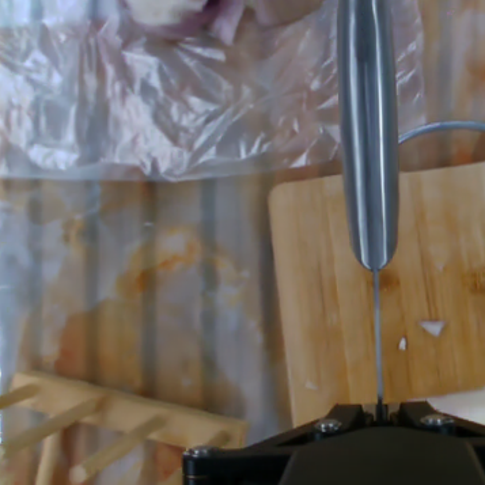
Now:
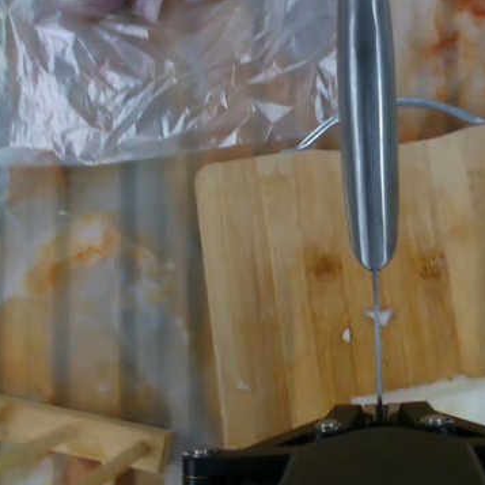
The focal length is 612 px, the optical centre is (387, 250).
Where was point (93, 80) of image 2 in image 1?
[175, 103]
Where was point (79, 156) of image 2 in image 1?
[163, 173]
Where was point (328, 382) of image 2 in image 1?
[385, 385]
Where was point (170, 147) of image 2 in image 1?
[246, 167]
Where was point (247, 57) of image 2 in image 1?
[317, 83]
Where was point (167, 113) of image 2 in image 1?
[244, 136]
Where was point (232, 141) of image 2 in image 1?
[302, 162]
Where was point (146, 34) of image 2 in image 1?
[222, 57]
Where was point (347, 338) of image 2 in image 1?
[402, 346]
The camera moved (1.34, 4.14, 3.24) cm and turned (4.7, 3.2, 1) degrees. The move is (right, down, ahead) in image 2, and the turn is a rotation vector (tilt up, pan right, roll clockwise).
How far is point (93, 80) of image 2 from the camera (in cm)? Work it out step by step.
Match in image 1: (175, 103)
Lens distortion: small
Without the rotation = (175, 103) rotated by (-4.7, -3.2, -1) degrees = (138, 157)
Disparity in y = 157 - 80 = 77 px
Pixels from centre = 157 - 250 = -93 px
Depth = (focal length × move down - pixels from centre × move ahead) / disparity = (612 × 4.14 - (-93) × 3.24) / 77 = (2533.68 - (-301.32)) / 77 = 2835 / 77 = 36.8 cm
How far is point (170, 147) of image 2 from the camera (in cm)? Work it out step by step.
Match in image 1: (246, 167)
Lens distortion: small
Without the rotation = (246, 167) rotated by (-4.7, -3.2, -1) degrees = (210, 220)
Disparity in y = 220 - 147 = 73 px
Pixels from centre = 220 - 250 = -30 px
Depth = (focal length × move down - pixels from centre × move ahead) / disparity = (612 × 4.14 - (-30) × 3.24) / 73 = (2533.68 - (-97.2)) / 73 = 2630.88 / 73 = 36.0 cm
